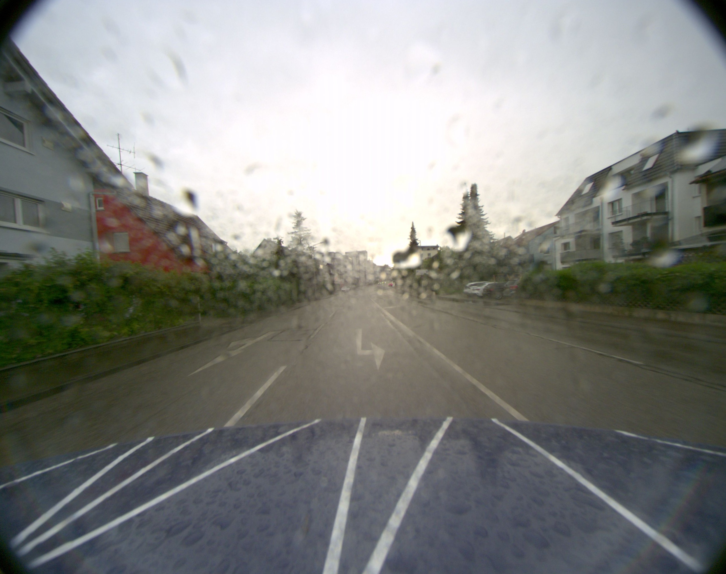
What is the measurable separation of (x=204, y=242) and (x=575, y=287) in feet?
80.2

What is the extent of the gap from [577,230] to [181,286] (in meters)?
35.6

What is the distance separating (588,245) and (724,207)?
13.5m

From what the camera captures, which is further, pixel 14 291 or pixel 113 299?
pixel 113 299

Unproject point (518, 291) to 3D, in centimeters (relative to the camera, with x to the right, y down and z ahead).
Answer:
(983, 11, 1623)

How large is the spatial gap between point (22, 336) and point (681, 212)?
32.9m

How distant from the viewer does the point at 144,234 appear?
53.9 ft

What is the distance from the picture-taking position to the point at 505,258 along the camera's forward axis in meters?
43.4

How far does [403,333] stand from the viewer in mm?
9085

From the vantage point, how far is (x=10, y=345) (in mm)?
5137

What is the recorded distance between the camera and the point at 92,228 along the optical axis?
11.4 metres

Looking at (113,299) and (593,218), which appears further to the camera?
(593,218)

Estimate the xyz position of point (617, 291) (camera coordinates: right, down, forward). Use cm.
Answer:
(983, 8, 989)

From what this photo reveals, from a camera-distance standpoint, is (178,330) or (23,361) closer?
(23,361)

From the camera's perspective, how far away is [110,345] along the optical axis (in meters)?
7.30

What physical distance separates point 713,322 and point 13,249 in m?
22.3

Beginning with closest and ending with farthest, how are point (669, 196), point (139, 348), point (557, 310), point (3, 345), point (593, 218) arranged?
point (3, 345)
point (139, 348)
point (557, 310)
point (669, 196)
point (593, 218)

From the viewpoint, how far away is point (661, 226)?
800 inches

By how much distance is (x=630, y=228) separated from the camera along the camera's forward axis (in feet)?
70.9

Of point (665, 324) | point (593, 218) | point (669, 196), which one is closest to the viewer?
point (665, 324)

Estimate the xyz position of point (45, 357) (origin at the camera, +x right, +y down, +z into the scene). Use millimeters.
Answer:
(-6853, 1446, 5477)

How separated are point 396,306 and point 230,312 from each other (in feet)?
39.0

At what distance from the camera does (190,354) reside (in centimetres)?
685
